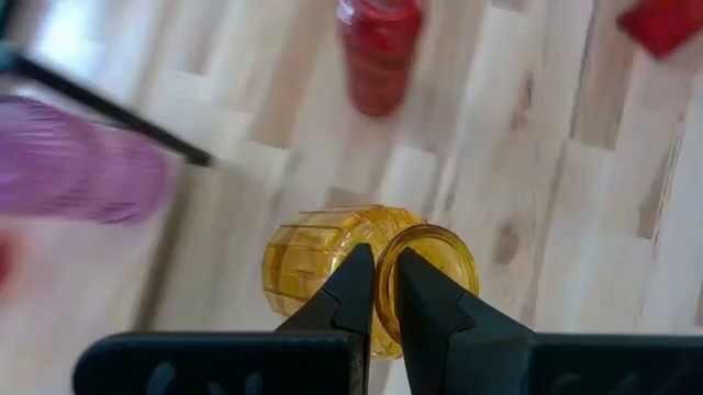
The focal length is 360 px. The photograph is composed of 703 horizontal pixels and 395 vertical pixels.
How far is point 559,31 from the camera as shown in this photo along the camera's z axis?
0.302 m

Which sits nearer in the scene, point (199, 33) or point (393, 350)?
point (393, 350)

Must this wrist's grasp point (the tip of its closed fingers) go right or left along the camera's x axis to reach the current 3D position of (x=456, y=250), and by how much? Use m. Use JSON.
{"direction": "right", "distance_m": 0.020}

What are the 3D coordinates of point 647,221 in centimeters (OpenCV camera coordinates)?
(23.9, 1.7, 28.6)

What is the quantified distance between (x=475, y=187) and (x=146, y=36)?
0.313 metres

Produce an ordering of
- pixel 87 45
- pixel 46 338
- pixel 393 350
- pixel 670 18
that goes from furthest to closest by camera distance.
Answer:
pixel 87 45
pixel 670 18
pixel 46 338
pixel 393 350

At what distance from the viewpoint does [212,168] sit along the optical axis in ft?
0.982

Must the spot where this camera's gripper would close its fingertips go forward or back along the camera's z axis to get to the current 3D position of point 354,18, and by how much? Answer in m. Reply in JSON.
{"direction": "forward", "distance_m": 0.076}

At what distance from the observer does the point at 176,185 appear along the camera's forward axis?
0.979 ft

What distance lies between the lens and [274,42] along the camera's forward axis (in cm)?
30.8

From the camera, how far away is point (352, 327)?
0.197ft

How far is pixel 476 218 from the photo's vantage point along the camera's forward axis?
290 mm

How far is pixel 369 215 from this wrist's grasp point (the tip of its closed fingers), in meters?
0.016

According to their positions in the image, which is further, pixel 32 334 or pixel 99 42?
pixel 99 42

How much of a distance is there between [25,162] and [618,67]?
16.04 inches

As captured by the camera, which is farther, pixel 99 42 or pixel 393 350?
pixel 99 42

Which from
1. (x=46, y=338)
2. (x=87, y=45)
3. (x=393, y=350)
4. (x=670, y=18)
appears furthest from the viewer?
(x=87, y=45)

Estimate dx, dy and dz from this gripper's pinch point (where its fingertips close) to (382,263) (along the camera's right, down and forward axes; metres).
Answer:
(-0.002, -0.001, -0.011)

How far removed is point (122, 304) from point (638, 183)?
0.408m

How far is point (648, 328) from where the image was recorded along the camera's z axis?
278mm

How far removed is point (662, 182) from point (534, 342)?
34.5cm

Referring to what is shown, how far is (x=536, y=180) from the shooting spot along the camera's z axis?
0.291 meters

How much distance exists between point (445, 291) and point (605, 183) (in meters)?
0.287

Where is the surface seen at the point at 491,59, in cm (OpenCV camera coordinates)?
(11.7, -12.0, 30.1)

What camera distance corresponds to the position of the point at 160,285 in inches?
11.46

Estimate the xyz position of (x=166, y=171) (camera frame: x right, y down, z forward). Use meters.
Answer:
(-0.131, -0.020, 0.248)

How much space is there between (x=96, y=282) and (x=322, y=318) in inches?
10.24
